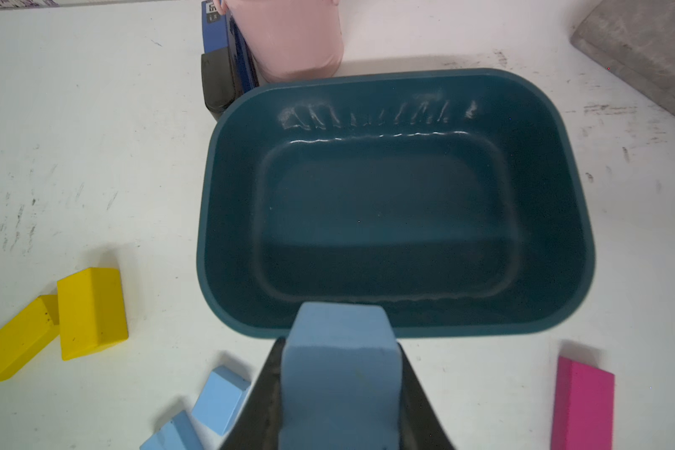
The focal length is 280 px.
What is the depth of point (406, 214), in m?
0.241
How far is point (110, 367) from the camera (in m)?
0.229
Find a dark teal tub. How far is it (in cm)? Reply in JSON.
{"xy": [419, 84], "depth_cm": 21.1}
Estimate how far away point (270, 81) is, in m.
0.280
